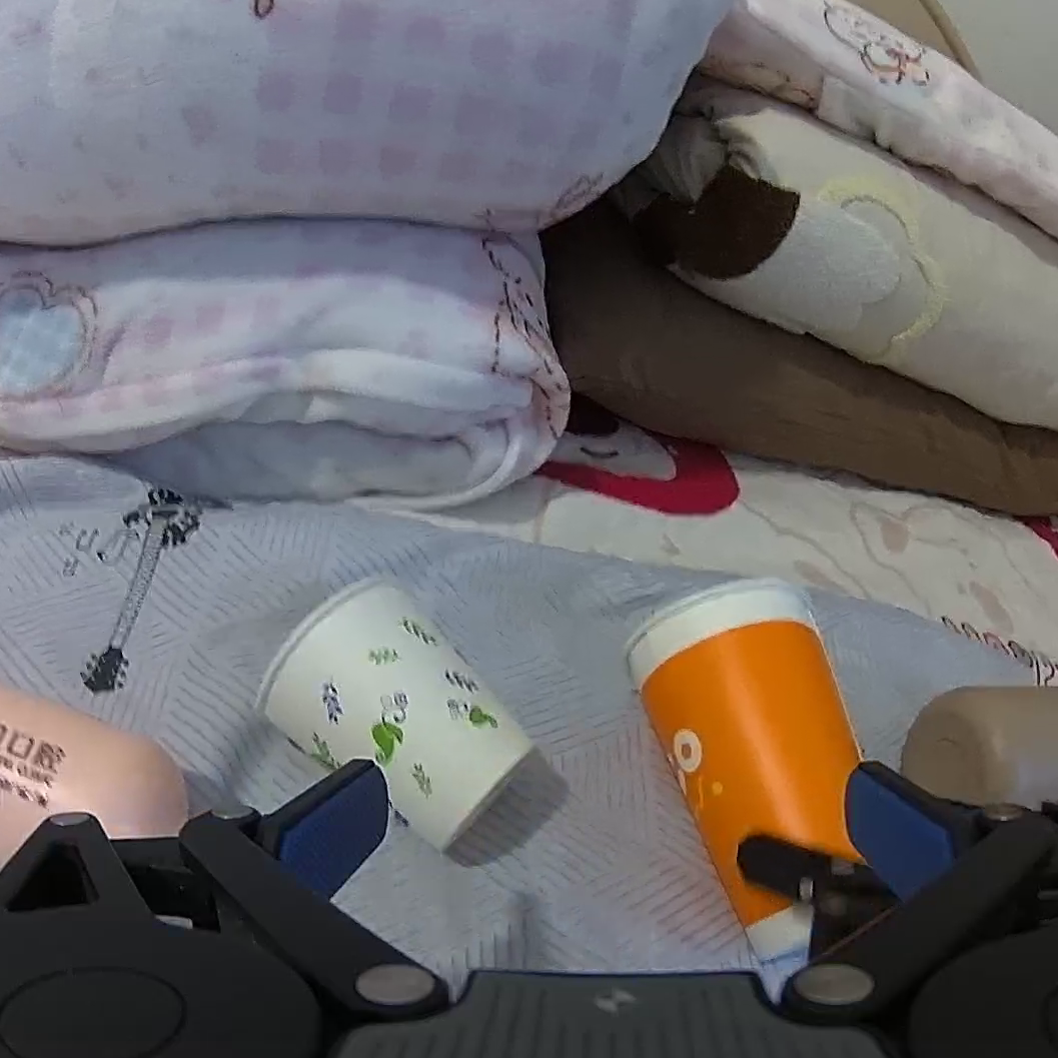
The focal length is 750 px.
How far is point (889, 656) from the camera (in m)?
0.420
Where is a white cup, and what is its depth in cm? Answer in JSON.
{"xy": [363, 678], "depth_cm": 22.5}
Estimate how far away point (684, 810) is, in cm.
30.0
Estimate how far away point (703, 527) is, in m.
0.474
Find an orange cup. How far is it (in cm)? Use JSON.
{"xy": [731, 674], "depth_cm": 27.3}
